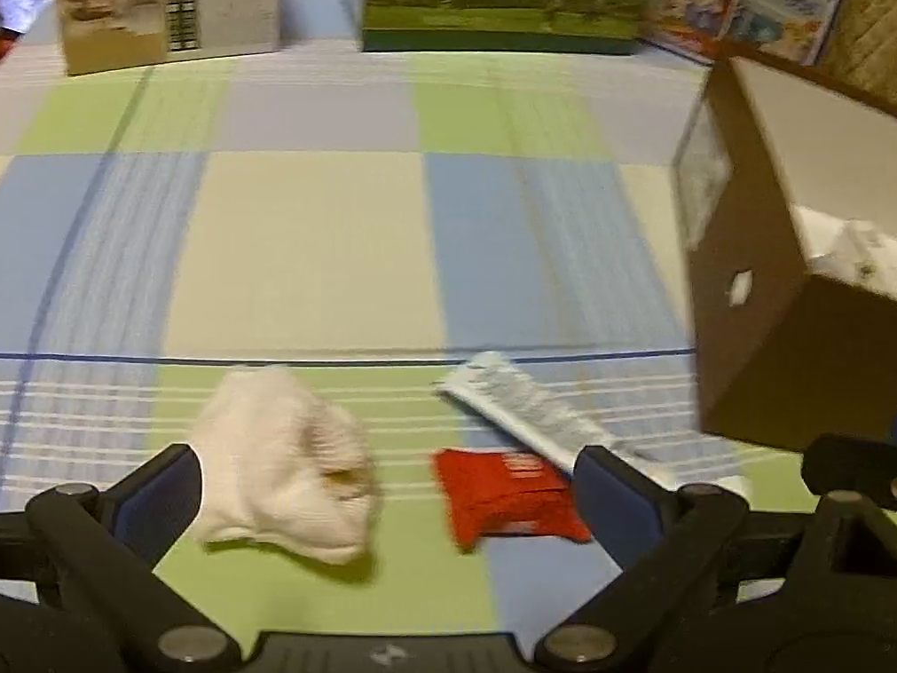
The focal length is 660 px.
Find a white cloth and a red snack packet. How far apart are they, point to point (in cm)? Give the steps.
White cloth: pixel (285, 459), depth ≈ 22.7 cm
Red snack packet: pixel (512, 491), depth ≈ 26.3 cm
Difference in the image plane ≈ 9.1 cm
Depth difference = 26.3 - 22.7 = 3.6 cm
Total distance = sqrt(difference in the image plane^2 + depth difference^2) = sqrt(9.1^2 + 3.6^2) = 9.8 cm
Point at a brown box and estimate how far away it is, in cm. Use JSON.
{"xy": [828, 359], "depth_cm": 25.6}
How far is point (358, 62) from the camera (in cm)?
52.6
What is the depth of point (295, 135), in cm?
44.9
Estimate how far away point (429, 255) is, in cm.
38.4
